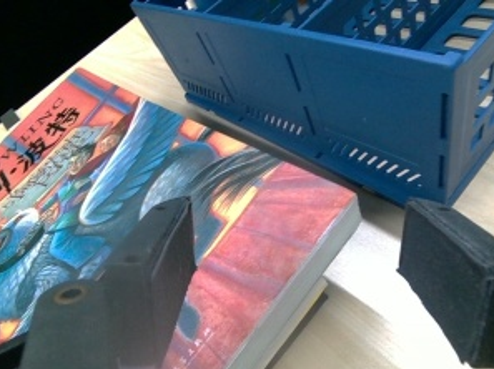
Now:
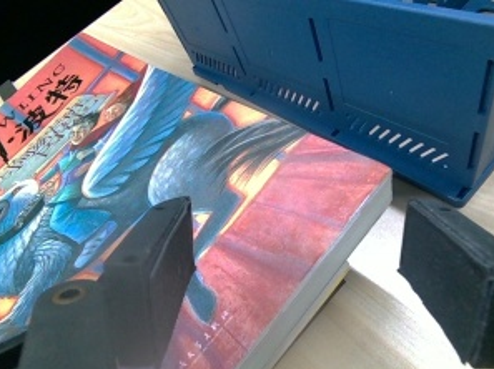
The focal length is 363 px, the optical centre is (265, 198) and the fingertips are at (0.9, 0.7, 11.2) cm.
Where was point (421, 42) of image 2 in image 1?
[385, 77]
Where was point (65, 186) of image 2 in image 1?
[64, 215]
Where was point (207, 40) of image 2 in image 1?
[196, 71]
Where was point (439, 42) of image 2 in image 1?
[400, 77]
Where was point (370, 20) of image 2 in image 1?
[339, 57]
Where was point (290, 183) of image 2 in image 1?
[266, 209]
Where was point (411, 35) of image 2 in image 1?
[376, 71]
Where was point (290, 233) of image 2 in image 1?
[265, 255]
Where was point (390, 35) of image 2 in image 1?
[357, 70]
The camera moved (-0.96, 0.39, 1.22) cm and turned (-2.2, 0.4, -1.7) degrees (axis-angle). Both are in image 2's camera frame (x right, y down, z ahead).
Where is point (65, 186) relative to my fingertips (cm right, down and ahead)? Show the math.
Same point in image 1: (64, 215)
Lens distortion: small
Corrected for the turn = (64, 215) rotated by (2.2, -0.4, 1.7) degrees = (61, 195)
Shift in y = 195 - 186 = 9 px, too small to triangulate
Estimated depth ≈ 17.6 cm
Right of the camera = (x - centre x) · depth / focal length = (65 - 265) · 17.6 / 363 = -9.7 cm
Down from the camera = (y - centre y) · depth / focal length = (186 - 198) · 17.6 / 363 = -0.6 cm
From the fingertips = (right, down, depth) - fingertips = (-9.7, -0.6, 17.6) - (0.9, 0.7, 11.2) = (-10.6, -1.3, 6.4) cm
Would the fingertips close on that exact spot? no
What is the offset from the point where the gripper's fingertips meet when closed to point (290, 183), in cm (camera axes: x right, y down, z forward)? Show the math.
Same point in image 1: (266, 209)
Lens distortion: small
Corrected for the turn = (266, 209) rotated by (2.2, -0.4, 1.7) degrees = (263, 195)
Shift in x = 263 - 290 = -27 px
Pixels from centre = 263 - 265 = -2 px
Depth = (focal length · move right - pixels from centre · move ahead) / shift = (363 · (-0.96) - (-2) · 1.22) / (-27) = (-348.48 - (-2.44)) / (-27) = -346.04 / (-27) = 12.8 cm
Right of the camera = (x - centre x) · depth / focal length = (290 - 265) · 12.8 / 363 = 0.9 cm
Down from the camera = (y - centre y) · depth / focal length = (183 - 198) · 12.8 / 363 = -0.5 cm
From the fingertips = (right, down, depth) - fingertips = (0.9, -0.5, 12.8) - (0.9, 0.7, 11.2) = (0.0, -1.2, 1.6) cm
Would the fingertips close on that exact spot? no
